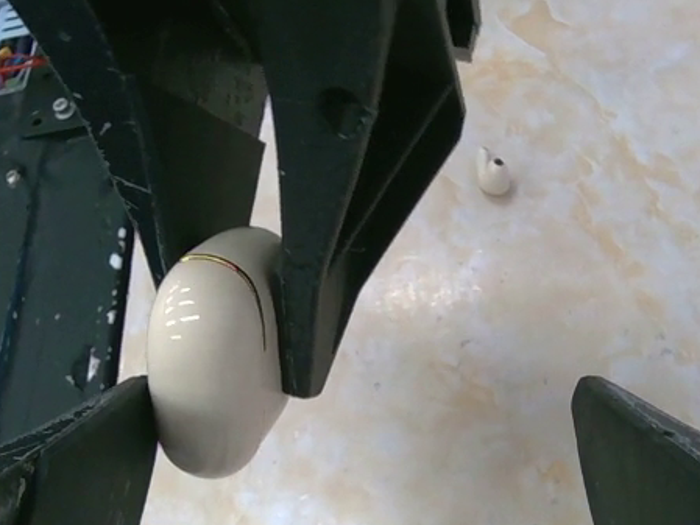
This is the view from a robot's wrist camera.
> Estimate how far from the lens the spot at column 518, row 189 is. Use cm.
34.6 cm
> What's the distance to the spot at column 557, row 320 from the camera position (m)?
0.307 m
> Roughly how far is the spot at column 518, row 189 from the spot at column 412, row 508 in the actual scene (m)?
0.168 m
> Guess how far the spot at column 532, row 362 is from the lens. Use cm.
30.0 cm
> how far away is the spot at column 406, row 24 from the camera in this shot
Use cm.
11.7 cm
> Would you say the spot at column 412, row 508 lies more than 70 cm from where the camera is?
no
